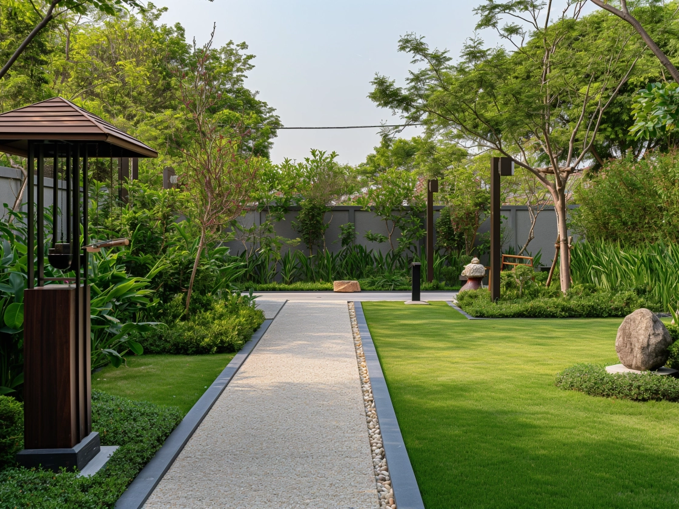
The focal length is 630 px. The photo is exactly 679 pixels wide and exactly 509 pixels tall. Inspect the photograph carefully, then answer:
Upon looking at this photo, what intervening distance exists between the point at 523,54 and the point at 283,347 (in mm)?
8466

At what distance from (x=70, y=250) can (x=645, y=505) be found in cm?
353

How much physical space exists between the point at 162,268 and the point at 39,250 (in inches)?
170

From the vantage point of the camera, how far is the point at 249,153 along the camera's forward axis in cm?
2999

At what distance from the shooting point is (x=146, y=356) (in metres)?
7.26

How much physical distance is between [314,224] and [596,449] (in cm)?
1389

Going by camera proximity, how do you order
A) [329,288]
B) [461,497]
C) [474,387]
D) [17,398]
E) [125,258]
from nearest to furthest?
1. [461,497]
2. [17,398]
3. [474,387]
4. [125,258]
5. [329,288]

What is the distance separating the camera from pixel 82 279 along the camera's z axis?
5244mm

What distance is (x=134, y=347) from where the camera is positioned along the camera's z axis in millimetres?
5424

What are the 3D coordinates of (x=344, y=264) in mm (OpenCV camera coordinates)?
(160, 271, 17532)

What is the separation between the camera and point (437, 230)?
17.7 m

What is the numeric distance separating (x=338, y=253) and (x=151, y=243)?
9.23 meters

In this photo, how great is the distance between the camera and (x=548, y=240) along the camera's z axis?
18014 mm

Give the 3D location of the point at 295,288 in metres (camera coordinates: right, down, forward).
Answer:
(-1.12, 0.89, 16.25)

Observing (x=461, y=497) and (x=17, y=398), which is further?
(x=17, y=398)

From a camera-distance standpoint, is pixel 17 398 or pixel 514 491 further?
pixel 17 398

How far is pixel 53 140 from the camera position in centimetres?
378

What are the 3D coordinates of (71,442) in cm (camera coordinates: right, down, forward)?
(-147, 103, 353)

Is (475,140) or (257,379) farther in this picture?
(475,140)

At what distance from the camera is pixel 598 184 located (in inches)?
571

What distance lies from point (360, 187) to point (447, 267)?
5445 millimetres

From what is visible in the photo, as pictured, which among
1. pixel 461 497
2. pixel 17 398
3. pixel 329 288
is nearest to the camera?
pixel 461 497

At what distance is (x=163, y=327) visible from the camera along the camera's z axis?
25.3 feet
